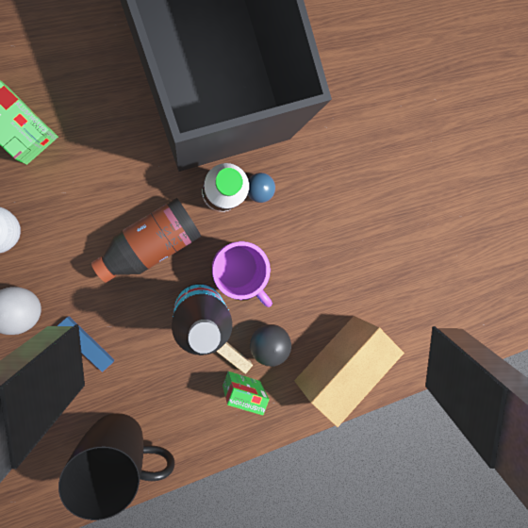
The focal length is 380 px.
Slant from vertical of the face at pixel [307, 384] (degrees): 0
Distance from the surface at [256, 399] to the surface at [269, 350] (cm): 6.3
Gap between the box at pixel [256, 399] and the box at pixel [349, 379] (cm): 5.2
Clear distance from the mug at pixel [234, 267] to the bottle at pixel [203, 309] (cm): 0.7
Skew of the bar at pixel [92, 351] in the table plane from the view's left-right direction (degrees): 48
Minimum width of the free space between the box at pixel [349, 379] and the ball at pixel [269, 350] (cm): 4.6
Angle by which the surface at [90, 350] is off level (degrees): 1
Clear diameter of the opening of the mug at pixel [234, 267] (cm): 6.2
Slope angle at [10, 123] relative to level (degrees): 0
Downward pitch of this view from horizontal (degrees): 78
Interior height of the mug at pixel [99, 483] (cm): 9.5
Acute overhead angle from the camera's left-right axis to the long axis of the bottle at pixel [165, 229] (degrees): 32
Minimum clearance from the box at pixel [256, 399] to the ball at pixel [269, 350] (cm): 3.1
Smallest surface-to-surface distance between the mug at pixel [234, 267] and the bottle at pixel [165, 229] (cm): 2.9
